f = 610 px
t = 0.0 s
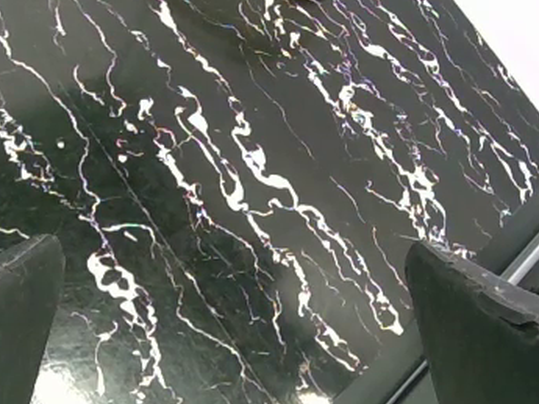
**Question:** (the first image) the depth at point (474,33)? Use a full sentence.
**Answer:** The distance from the camera to point (474,33) comes out to 76.3 centimeters.

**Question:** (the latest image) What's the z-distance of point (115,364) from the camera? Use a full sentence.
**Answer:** Point (115,364) has a depth from the camera of 42.6 centimeters.

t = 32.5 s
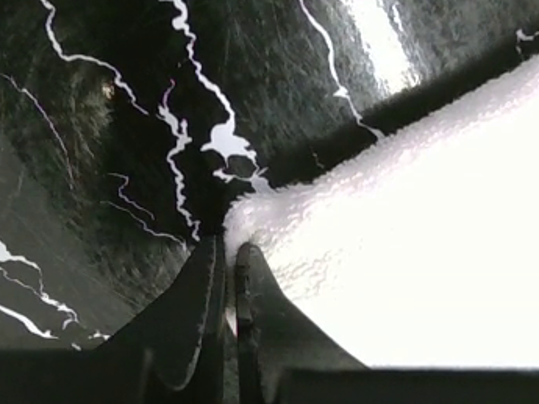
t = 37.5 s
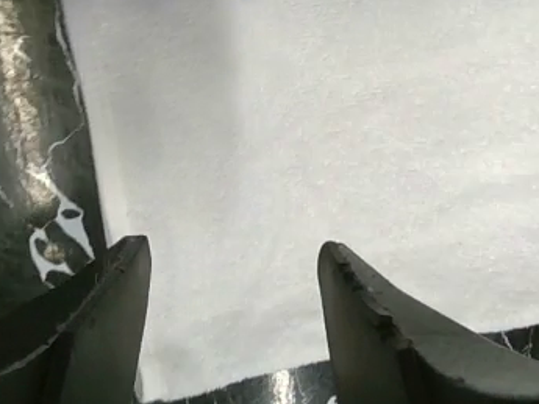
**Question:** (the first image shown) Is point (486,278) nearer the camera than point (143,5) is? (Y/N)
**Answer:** Y

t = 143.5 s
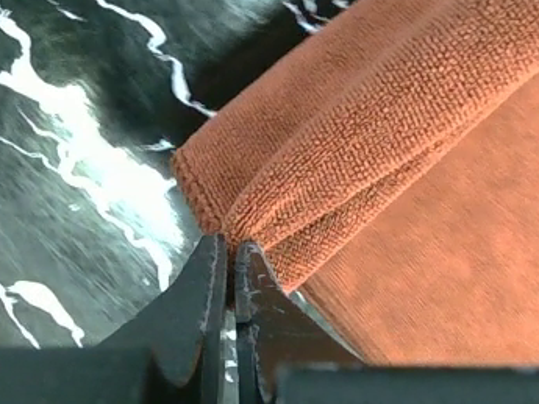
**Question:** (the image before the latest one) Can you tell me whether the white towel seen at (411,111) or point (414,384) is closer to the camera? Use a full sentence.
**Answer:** Depth-wise, of the white towel seen at (411,111) and point (414,384), the nearer is point (414,384).

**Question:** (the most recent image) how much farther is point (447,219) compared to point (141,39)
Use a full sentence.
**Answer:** The depth of point (447,219) exceeds that of point (141,39) by 3.7 centimeters.

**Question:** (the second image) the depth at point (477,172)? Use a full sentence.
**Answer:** The scene depth at point (477,172) is 14.9 centimeters.

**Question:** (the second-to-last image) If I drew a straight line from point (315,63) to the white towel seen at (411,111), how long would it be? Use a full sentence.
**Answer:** Taking depth into account, point (315,63) and the white towel seen at (411,111) are 4.3 centimeters apart.

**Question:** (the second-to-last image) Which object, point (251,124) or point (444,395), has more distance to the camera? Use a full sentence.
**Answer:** Of point (251,124) and point (444,395), the one farther from the camera is point (251,124).

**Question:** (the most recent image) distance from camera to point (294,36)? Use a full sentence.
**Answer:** Point (294,36) lies at roughly 19.5 centimeters from the camera.

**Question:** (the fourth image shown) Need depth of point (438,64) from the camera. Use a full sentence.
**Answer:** The distance from the camera to point (438,64) comes out to 14.4 centimeters.

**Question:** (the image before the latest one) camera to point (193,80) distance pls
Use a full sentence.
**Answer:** Relative to the camera, point (193,80) sits at a depth of 22.5 centimeters.

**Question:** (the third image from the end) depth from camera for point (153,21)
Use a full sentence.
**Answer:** Point (153,21) sits 12.9 centimeters from the camera.

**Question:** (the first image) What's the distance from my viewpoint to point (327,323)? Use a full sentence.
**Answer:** The range from the camera to point (327,323) is 51.8 centimeters.

